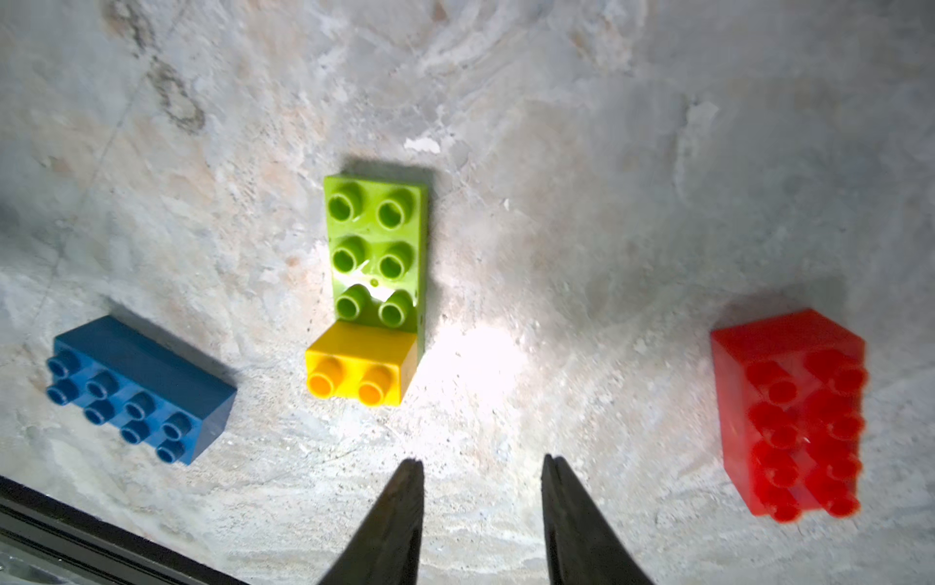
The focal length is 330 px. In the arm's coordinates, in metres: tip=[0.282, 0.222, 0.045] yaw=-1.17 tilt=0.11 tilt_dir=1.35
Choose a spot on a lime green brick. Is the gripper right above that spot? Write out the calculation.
Lime green brick: pixel (376, 243)
Spot straight below the gripper: (484, 378)
Offset right in the picture ≈ -0.035 m
Offset up in the picture ≈ 0.055 m
Picture right, in the arm's axes = (cos(yaw), sin(yaw)) = (cos(-1.17), sin(-1.17)) = (0.390, -0.921)
Picture up, in the arm's axes = (-sin(yaw), cos(yaw)) = (0.921, 0.390)
Move = offset right × picture right + offset up × picture up = -0.035 × (0.390, -0.921) + 0.055 × (0.921, 0.390) = (0.037, 0.054) m
Goal = tip + move = (0.282, 0.222) + (0.037, 0.054) = (0.319, 0.276) m
Length of the move = √(0.037² + 0.054²) = 0.065 m
Lined up (within 0.02 m)? 0.065 ≥ 0.02, so no
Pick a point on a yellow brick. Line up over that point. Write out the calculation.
Yellow brick: pixel (362, 364)
Spot straight below the gripper: (484, 378)
Offset right in the picture ≈ -0.037 m
Offset up in the picture ≈ 0.022 m
Picture right, in the arm's axes = (cos(yaw), sin(yaw)) = (cos(-1.17), sin(-1.17)) = (0.390, -0.921)
Picture up, in the arm's axes = (-sin(yaw), cos(yaw)) = (0.921, 0.390)
Move = offset right × picture right + offset up × picture up = -0.037 × (0.390, -0.921) + 0.022 × (0.921, 0.390) = (0.006, 0.043) m
Goal = tip + move = (0.282, 0.222) + (0.006, 0.043) = (0.288, 0.265) m
Length of the move = √(0.006² + 0.043²) = 0.043 m
Already lined up (within 0.02 m)? 0.043 ≥ 0.02, so no
